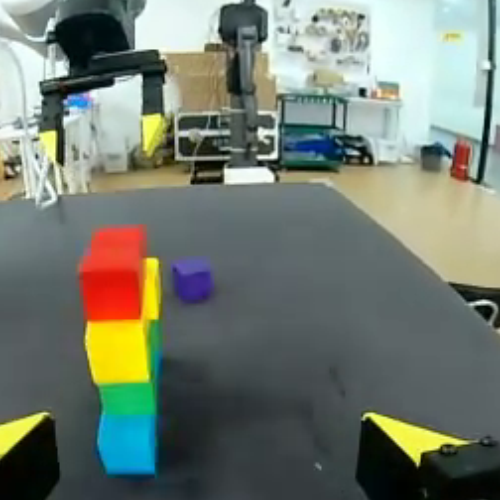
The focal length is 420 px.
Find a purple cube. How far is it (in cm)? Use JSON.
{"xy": [191, 272], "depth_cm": 39.7}
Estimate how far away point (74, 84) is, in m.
0.389
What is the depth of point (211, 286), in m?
0.407
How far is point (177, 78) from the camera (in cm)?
372.0
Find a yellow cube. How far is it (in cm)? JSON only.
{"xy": [120, 358], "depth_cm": 21.1}
